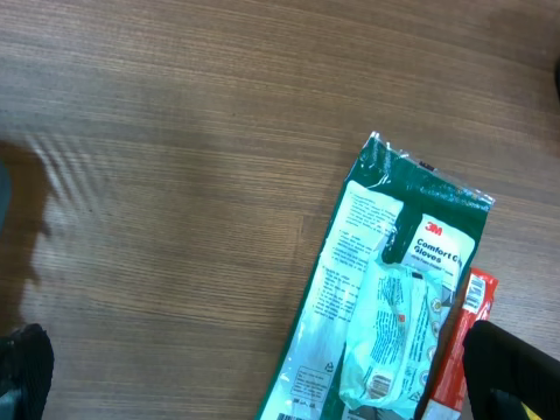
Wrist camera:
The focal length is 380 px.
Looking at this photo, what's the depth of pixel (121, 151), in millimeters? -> 304 mm
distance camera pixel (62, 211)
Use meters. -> 0.29 m
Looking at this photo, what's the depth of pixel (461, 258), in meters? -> 0.34 m
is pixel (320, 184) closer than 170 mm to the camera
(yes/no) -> no
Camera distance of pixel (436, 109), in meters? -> 0.36 m
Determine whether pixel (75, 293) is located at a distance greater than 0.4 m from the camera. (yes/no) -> no
